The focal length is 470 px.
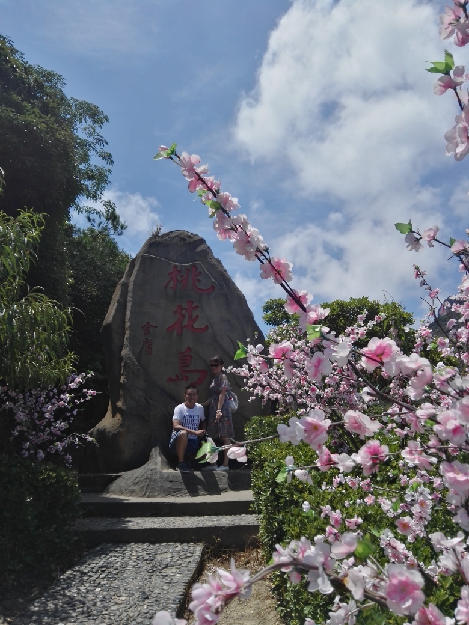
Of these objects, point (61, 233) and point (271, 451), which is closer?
point (271, 451)

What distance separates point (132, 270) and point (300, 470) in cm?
661

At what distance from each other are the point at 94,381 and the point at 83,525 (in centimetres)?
535

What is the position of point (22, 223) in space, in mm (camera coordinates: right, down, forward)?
(-1986, -831, 4449)

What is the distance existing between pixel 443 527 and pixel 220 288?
5.91m

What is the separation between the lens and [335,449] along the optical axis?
3.95m

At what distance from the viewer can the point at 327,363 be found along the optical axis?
1.33 meters

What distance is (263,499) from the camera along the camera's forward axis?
145 inches

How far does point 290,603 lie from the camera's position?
2578 mm

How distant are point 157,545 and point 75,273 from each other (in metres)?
8.08

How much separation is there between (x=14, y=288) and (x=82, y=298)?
6.70 metres

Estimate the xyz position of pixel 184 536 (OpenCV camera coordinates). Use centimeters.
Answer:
(-46, 207, 437)

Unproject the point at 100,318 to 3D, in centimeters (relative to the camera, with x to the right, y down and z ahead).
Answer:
(-302, 14, 1071)

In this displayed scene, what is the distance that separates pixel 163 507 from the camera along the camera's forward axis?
5.24 metres

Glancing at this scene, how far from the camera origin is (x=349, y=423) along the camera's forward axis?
49.7 inches

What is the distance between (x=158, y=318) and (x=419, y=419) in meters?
6.25

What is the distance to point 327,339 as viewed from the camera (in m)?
1.33

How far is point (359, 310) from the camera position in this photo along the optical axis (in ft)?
36.9

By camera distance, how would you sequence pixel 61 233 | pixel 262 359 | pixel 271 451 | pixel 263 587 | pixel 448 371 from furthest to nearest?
pixel 61 233 → pixel 271 451 → pixel 263 587 → pixel 262 359 → pixel 448 371

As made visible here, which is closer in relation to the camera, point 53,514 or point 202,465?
point 53,514

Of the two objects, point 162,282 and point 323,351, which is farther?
point 162,282

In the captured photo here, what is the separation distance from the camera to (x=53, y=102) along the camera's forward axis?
29.8 feet

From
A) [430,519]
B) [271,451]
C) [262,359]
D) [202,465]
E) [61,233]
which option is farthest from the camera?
[61,233]
